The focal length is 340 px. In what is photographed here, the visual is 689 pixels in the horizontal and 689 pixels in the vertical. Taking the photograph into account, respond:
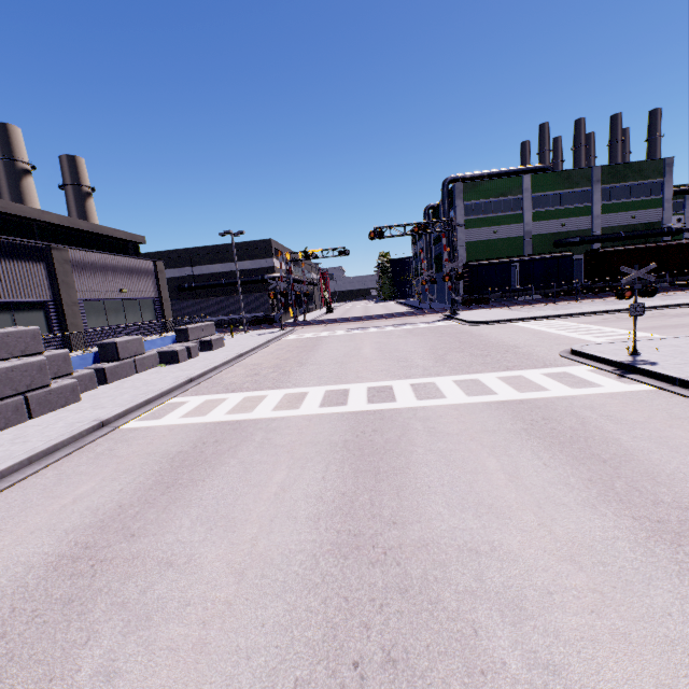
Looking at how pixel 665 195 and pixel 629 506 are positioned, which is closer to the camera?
pixel 629 506

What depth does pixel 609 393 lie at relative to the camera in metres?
8.77

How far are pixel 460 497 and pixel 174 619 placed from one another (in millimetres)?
3832

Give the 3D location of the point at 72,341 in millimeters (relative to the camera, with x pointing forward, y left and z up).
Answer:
(16438, 12970, 128)

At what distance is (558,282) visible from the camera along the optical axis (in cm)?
3806

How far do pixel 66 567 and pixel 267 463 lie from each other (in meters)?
3.18

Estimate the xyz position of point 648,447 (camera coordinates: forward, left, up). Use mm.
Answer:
(5996, -5293, -1789)

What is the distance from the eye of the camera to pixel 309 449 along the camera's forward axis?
7.24 m

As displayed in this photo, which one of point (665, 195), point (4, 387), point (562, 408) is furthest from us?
point (665, 195)

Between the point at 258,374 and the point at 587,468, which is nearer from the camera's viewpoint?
the point at 587,468

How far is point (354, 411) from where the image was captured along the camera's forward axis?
9.28 metres

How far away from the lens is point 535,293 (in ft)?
126

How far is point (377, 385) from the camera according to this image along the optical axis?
11609mm

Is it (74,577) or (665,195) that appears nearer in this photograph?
(74,577)

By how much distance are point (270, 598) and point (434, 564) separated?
1.84 meters

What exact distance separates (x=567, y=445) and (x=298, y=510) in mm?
4986

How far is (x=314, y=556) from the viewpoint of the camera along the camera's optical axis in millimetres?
4230

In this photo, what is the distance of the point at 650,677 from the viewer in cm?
265

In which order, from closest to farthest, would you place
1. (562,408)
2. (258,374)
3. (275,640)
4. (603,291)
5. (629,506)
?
(275,640) → (629,506) → (562,408) → (258,374) → (603,291)

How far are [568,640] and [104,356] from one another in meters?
18.5

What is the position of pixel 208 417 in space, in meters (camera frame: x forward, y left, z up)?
(10.05, 3.97, -2.12)

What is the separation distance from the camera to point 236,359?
19891mm

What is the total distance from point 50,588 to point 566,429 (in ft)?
28.3
